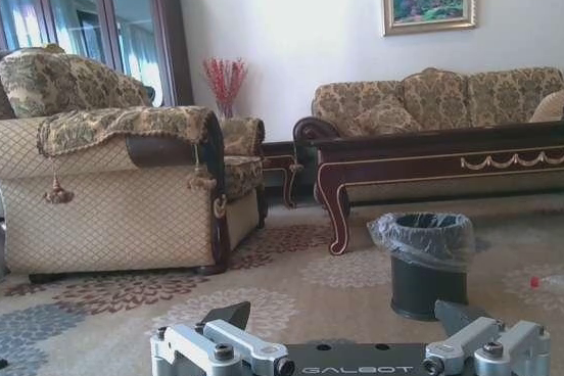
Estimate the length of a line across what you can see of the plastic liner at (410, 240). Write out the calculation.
Actual span ≈ 28.1 cm
Opposite edges: (372, 238), (474, 244)
Span in the image = √((474 − 372)² + (244 − 238)²) = 102 px
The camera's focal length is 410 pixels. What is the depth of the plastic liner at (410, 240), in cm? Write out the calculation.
Depth = focal length × actual span / span in the image = 410 × 28.1 / 102 = 113.0 cm
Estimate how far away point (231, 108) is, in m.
3.62
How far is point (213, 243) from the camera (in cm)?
159.6
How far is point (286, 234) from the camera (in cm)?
225.9
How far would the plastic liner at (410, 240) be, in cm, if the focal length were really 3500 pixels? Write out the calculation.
Depth = focal length × actual span / span in the image = 3500 × 28.1 / 102 = 964.2 cm
